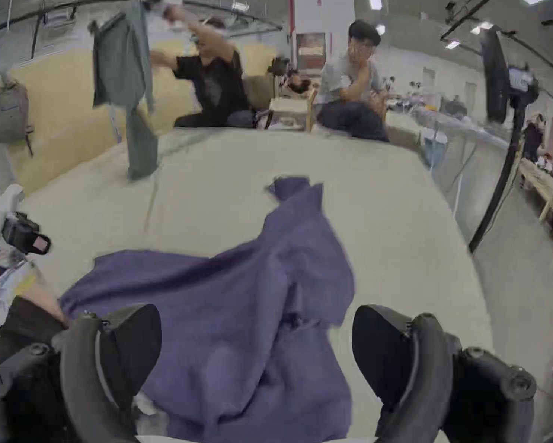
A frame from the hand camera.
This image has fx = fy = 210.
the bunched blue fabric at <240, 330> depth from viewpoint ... 27 centimeters
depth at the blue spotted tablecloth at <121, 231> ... not in the image
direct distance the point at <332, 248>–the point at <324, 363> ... 22 centimeters
